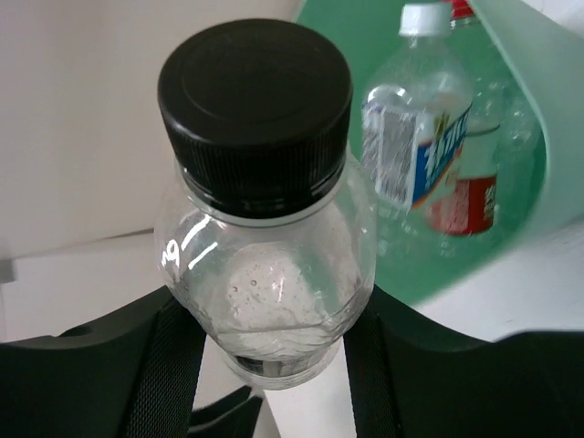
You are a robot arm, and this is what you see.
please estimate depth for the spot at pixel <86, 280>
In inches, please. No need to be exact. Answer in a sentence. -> Its depth is about 38 inches.
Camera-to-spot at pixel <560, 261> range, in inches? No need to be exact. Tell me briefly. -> Roughly 14 inches from the viewpoint.
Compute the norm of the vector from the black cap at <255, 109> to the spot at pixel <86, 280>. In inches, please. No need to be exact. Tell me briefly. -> ~42 inches
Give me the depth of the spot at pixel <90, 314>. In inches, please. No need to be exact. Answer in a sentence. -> I'd say 36 inches.
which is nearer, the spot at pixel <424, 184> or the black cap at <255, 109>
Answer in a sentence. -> It's the black cap at <255, 109>.
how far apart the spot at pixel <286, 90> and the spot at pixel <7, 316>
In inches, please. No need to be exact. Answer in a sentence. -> They're about 42 inches apart.
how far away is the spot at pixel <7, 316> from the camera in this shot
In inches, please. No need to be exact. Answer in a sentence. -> It's 33 inches away.
